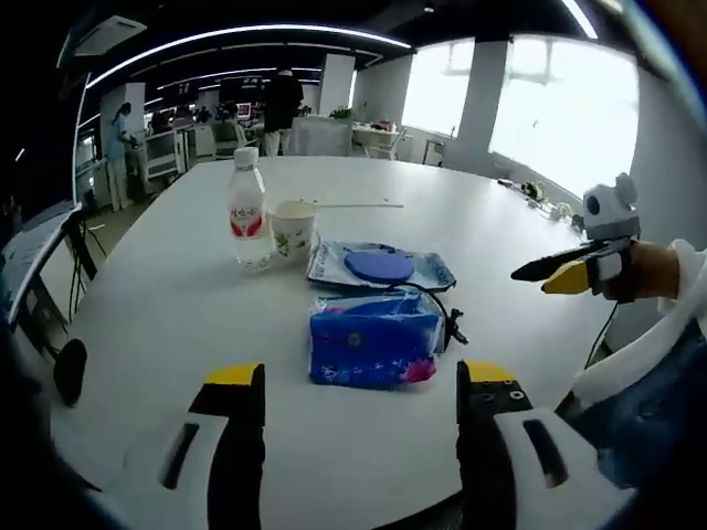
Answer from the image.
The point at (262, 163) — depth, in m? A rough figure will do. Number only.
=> 0.84
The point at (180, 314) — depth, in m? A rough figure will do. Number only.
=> 0.24
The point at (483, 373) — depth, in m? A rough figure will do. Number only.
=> 0.08
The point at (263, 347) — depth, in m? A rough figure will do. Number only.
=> 0.23
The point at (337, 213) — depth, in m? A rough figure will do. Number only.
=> 0.52
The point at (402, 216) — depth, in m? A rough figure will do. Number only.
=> 0.55
